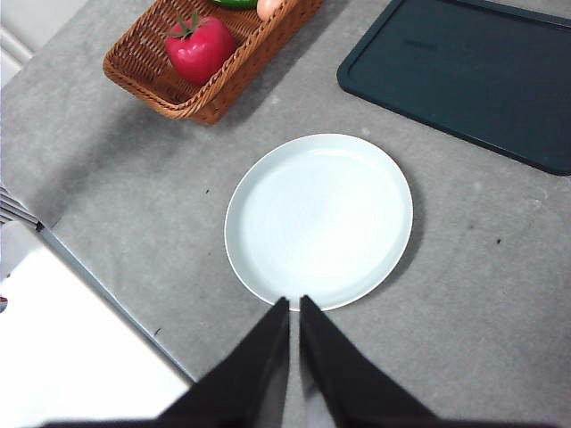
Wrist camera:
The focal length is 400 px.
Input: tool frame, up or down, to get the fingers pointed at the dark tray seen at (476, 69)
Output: up
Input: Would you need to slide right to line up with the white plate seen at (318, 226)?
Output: yes
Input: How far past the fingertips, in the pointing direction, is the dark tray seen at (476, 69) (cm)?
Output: 33.5
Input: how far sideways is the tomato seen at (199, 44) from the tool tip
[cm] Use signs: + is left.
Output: 11.0
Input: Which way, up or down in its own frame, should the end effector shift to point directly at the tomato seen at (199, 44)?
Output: up
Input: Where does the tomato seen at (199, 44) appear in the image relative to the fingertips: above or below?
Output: above
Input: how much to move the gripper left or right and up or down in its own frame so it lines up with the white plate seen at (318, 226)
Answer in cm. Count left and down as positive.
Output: (-2.5, 8.4)
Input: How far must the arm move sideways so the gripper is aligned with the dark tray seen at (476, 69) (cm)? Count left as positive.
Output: -18.8
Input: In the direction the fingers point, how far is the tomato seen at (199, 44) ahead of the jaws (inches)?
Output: 16.4
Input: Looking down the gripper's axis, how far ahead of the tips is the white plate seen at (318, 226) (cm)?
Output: 26.0
